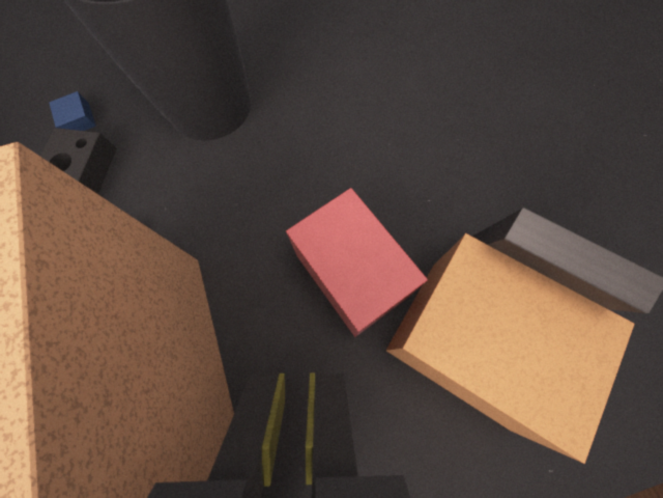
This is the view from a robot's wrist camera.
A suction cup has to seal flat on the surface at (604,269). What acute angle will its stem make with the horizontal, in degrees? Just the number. 76
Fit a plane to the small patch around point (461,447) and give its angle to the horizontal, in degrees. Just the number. 0
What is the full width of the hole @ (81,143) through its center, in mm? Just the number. 9
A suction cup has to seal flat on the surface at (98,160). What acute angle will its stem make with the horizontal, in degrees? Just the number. 0
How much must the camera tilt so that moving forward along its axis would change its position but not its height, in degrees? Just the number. 72
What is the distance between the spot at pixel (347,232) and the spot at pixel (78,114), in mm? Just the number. 269
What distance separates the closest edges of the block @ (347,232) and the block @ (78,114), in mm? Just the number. 226
